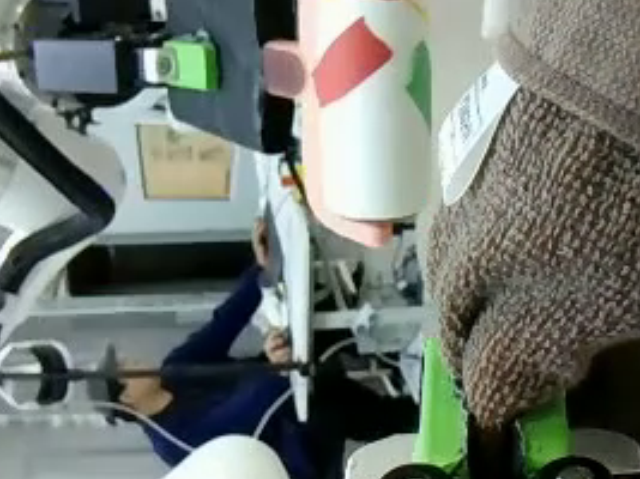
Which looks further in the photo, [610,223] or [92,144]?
[92,144]

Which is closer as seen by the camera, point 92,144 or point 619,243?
point 619,243

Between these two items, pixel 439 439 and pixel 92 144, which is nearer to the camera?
pixel 439 439

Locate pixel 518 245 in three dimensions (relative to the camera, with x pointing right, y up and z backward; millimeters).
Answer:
(26, -1, -112)

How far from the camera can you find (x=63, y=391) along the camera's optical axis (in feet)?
7.531

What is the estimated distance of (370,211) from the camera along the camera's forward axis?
0.357 m

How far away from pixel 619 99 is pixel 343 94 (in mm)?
241

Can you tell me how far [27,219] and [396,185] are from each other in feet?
1.086

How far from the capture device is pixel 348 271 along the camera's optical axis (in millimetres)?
2497

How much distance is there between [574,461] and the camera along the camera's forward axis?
103 millimetres

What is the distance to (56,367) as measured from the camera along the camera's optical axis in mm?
2300

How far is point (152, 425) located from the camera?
9.118ft

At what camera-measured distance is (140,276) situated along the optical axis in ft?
20.198

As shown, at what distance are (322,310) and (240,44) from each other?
213.6 cm

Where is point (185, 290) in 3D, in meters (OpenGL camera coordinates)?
(-0.958, -0.375, -6.194)

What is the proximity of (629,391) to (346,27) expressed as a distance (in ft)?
0.743

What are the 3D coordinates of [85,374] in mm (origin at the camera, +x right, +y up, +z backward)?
(-630, -368, -2275)

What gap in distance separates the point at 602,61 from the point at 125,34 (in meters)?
0.410

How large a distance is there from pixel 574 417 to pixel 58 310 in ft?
19.593

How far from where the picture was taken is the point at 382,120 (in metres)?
0.340

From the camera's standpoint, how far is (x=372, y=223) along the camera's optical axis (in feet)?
1.194
